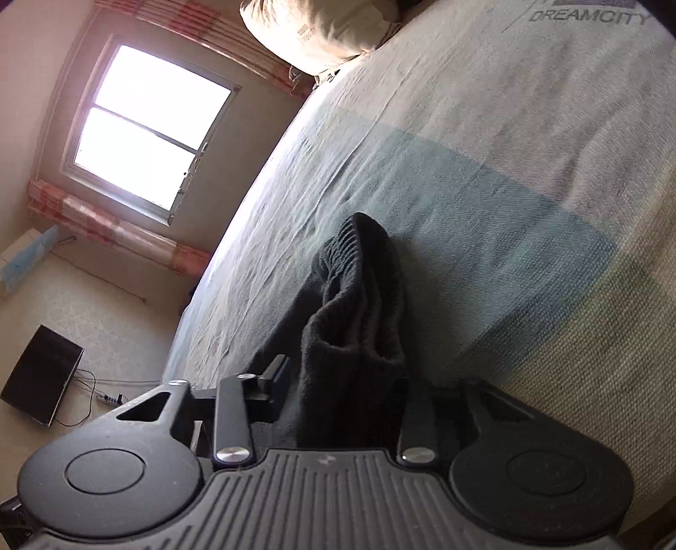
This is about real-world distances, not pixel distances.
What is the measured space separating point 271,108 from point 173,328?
83.66 inches

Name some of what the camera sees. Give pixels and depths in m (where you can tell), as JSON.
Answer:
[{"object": "garment", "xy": [355, 305], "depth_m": 0.121}, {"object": "checked curtain", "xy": [113, 228], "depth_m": 2.370}, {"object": "pale box", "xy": [25, 258]}, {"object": "flat black panel", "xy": [42, 380]}, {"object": "window", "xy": [148, 126]}]

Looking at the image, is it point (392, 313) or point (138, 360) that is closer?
point (392, 313)

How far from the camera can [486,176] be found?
0.439 ft

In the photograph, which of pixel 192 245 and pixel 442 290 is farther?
pixel 192 245

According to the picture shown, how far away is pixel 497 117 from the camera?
0.137 meters

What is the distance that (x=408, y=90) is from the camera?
265 mm

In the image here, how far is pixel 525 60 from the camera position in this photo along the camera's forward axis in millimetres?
122

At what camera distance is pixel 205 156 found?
2.349 metres

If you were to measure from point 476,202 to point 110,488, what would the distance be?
16.6 cm

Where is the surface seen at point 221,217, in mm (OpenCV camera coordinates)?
(-951, -657, 2646)

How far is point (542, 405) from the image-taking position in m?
0.076

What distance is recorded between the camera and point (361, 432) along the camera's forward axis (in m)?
0.089

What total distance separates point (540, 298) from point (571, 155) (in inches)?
2.44

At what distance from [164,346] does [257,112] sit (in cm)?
212.7

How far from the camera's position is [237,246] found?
0.799 meters

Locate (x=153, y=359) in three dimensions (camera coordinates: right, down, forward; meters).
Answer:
(-1.462, 0.571, 2.313)

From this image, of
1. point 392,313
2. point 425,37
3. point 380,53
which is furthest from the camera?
point 380,53
